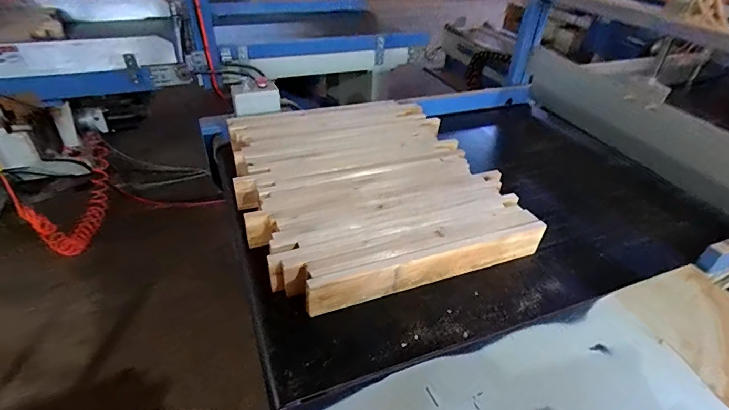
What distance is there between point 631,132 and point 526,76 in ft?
1.289

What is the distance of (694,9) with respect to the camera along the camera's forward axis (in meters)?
0.959

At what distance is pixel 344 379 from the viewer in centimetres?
62.7

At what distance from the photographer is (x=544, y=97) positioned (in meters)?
1.449

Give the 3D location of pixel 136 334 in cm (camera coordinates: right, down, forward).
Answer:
(-96.1, 54.5, 173.2)

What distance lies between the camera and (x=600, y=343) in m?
0.676

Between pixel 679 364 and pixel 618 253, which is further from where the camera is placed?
pixel 618 253

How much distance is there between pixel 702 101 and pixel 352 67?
1.556 m

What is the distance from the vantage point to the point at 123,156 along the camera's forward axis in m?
2.252

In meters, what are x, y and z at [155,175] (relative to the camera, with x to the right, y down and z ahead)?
(-1.220, -0.170, 2.398)

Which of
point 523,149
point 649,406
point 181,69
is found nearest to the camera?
point 649,406

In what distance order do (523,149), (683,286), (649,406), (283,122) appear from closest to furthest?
(649,406) → (683,286) → (283,122) → (523,149)

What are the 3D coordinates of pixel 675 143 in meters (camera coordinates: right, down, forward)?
(0.880, -0.173, 1.165)

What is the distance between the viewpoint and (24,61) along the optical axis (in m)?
1.467

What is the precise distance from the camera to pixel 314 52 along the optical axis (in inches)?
73.41

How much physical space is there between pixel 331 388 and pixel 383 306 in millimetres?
174

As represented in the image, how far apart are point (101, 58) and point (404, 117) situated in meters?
1.241

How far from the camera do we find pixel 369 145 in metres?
1.052

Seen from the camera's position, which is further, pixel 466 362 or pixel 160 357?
pixel 160 357

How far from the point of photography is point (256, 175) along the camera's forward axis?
0.908 metres

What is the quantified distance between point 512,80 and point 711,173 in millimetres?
657

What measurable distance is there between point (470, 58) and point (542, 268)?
210.7 centimetres
